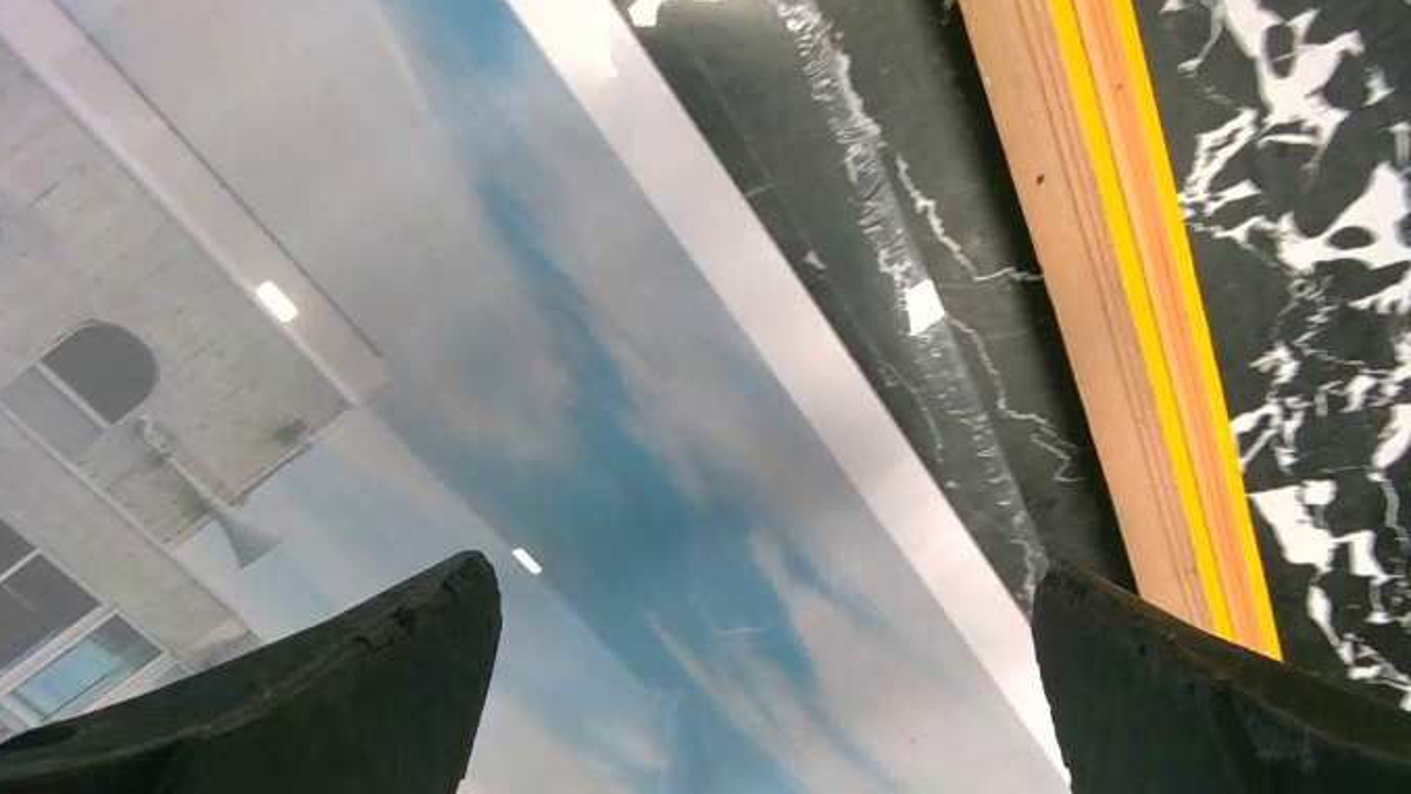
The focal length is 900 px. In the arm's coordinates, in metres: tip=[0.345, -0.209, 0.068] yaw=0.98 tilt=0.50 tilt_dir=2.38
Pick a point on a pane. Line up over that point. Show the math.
Pane: at (30, 397)
Spot straight below the gripper: (747, 470)
Offset right in the picture ≈ -0.140 m
Offset up in the picture ≈ 0.020 m
Picture right, in the arm's axes = (cos(yaw), sin(yaw)) = (cos(0.98), sin(0.98)) = (0.557, 0.830)
Picture up, in the arm's axes = (-sin(yaw), cos(yaw)) = (-0.830, 0.557)
Move = offset right × picture right + offset up × picture up = -0.140 × (0.557, 0.830) + 0.020 × (-0.830, 0.557) = (-0.095, -0.105) m
Target = tip + move = (0.345, -0.209) + (-0.095, -0.105) = (0.250, -0.314) m
Length of the move = √((-0.095)² + (-0.105)²) = 0.142 m
Lined up to begin with (within 0.02 m)? 0.142 ≥ 0.02, so no
